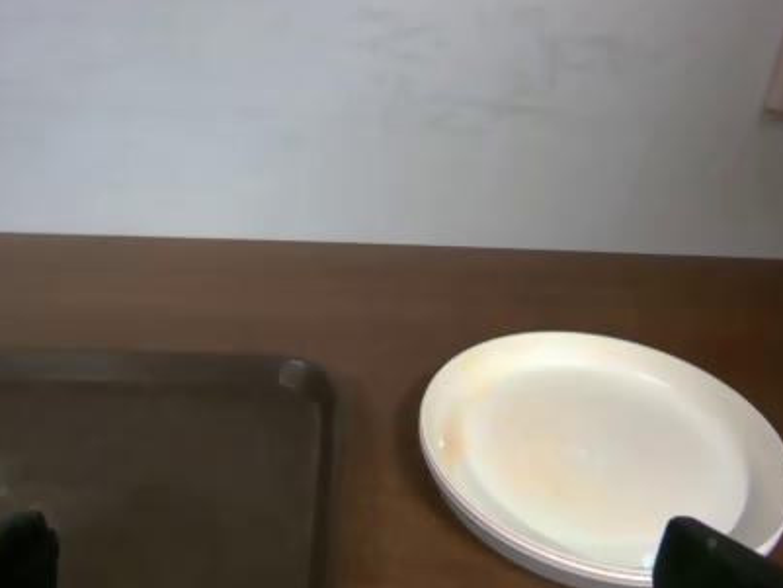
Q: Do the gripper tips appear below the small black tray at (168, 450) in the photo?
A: yes
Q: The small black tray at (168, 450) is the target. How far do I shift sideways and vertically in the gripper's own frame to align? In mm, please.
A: 105 millimeters left, 148 millimeters down
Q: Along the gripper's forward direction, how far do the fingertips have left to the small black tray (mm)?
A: 222 millimeters
